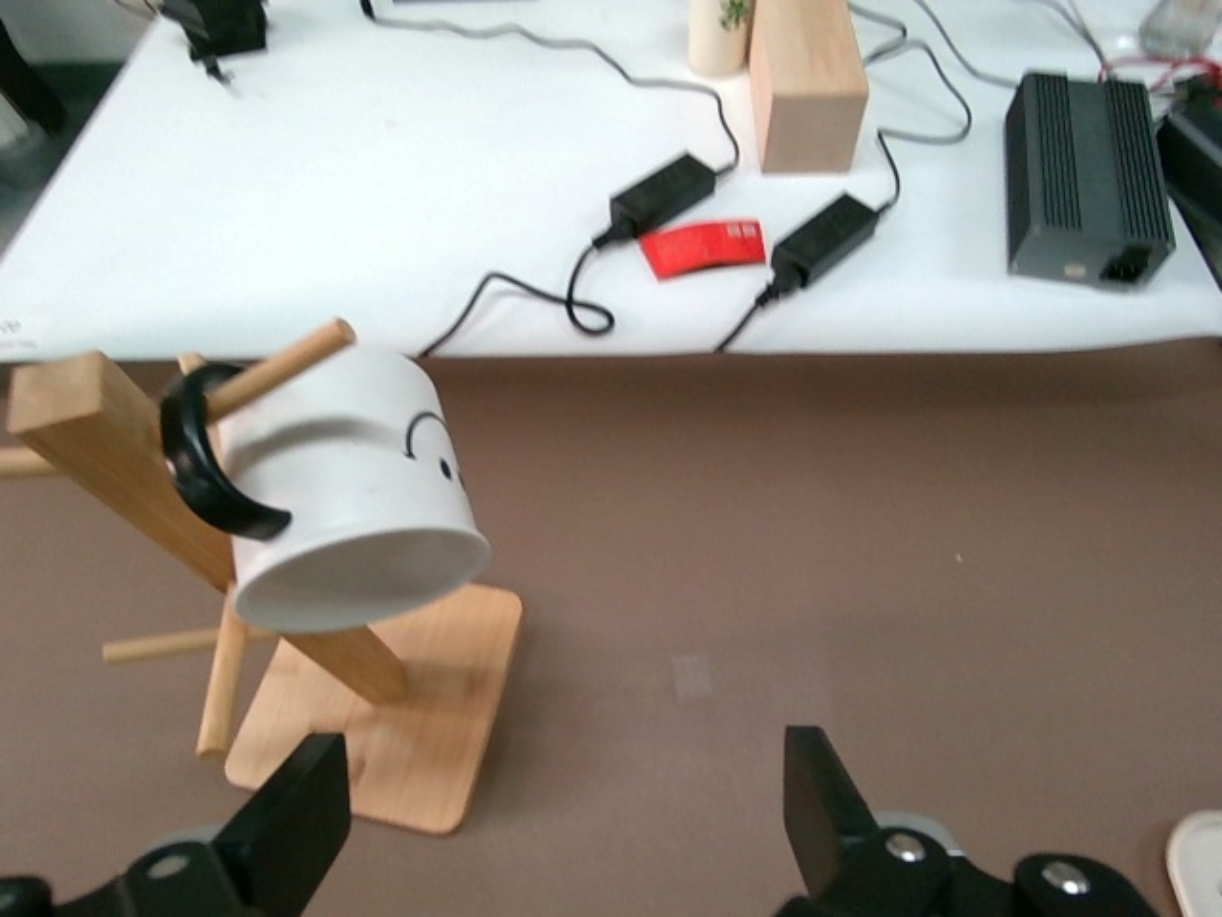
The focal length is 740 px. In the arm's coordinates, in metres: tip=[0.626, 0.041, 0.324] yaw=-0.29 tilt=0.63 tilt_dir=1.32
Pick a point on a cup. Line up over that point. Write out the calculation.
Cup: at (354, 497)
Spot straight below the gripper: (623, 849)
Error right in the image ≈ -0.081 m
Error up in the image ≈ 0.092 m
Image right, in the arm's axes = (cos(yaw), sin(yaw)) = (cos(-0.29), sin(-0.29)) = (0.958, -0.286)
Image up, in the arm's axes = (-sin(yaw), cos(yaw)) = (0.286, 0.958)
Move = error right × image right + error up × image up = -0.081 × (0.958, -0.286) + 0.092 × (0.286, 0.958) = (-0.051, 0.111) m
New position = tip + move = (0.626, 0.041) + (-0.051, 0.111) = (0.575, 0.152) m
Distance to move = √((-0.051)² + 0.111²) = 0.122 m
Already lined up (within 0.02 m)? 0.122 ≥ 0.02, so no
